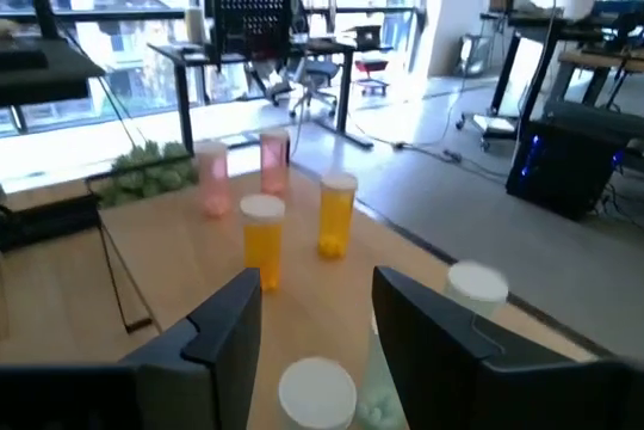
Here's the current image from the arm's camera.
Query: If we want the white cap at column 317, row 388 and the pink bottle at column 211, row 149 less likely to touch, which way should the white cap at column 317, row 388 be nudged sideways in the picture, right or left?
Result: right
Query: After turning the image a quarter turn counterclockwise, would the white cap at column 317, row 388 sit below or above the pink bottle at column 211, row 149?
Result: above
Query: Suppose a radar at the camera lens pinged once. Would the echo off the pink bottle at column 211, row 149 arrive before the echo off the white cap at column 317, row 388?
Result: no
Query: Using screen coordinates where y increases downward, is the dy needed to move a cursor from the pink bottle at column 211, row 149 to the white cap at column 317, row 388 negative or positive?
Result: positive
